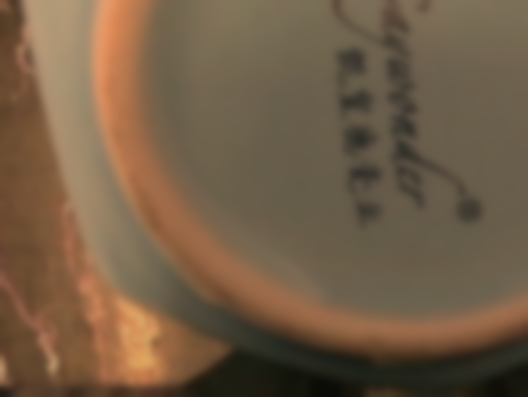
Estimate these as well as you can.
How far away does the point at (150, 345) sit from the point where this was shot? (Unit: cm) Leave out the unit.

20.4

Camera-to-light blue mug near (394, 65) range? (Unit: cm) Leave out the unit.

6.7

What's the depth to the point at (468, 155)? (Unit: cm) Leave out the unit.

6.8

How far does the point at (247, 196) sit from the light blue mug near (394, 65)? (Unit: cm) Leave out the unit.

1.8

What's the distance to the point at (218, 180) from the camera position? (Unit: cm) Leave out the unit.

7.2

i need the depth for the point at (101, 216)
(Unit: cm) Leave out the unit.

7.7

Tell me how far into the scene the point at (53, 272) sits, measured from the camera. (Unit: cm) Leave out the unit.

19.9

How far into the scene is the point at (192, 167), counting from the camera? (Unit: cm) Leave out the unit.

7.2

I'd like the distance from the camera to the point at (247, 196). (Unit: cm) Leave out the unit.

7.2

